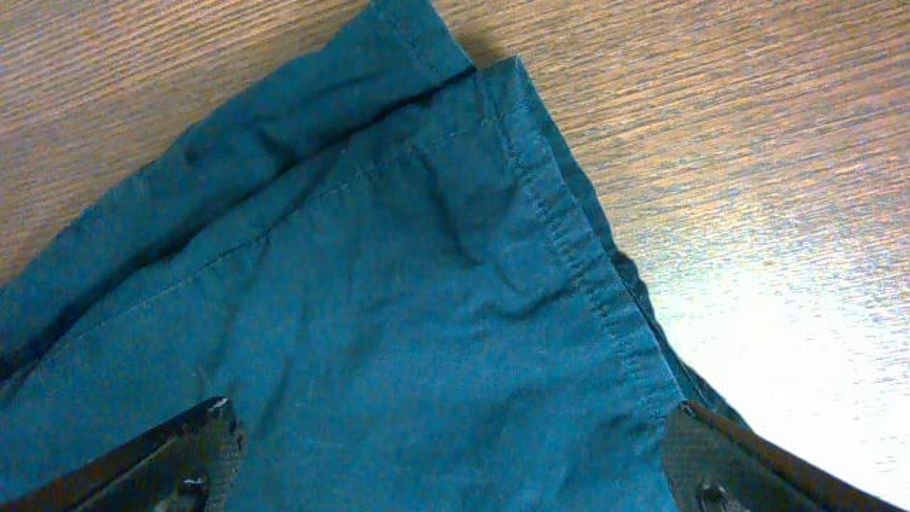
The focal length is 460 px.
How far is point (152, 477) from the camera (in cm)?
6.8
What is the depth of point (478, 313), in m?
0.17
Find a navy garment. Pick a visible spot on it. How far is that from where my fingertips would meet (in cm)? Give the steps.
Where the fingertips would meet: pixel (449, 424), depth ≈ 9.5 cm
Navy garment: pixel (351, 269), depth ≈ 17.3 cm
Forward = object depth - fingertip depth = 17.3 - 9.5 = 7.8 cm
Right of the fingertips ≈ -3.7 cm
Down from the fingertips ≈ -2.9 cm
Total distance = √(forward² + right² + down²) = √(7.8² + (-3.7)² + (-2.9)²) = 9.1 cm
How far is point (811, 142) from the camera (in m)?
0.16
